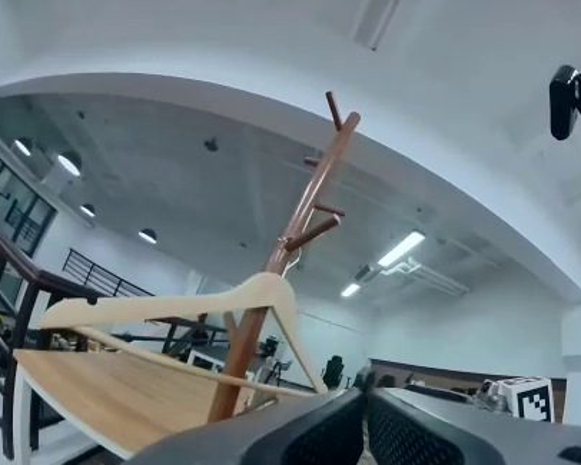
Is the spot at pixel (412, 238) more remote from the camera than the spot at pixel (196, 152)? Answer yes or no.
no
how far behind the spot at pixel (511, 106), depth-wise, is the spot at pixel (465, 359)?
82 centimetres
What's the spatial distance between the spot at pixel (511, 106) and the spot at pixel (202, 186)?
445 centimetres
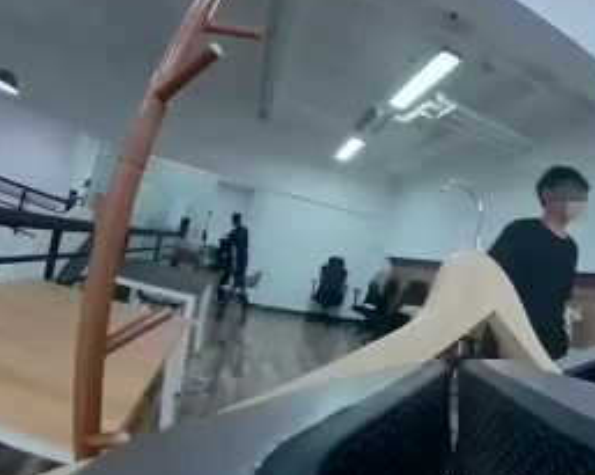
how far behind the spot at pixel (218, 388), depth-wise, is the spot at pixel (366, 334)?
240 centimetres
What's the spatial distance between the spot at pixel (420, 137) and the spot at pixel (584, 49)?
375 centimetres
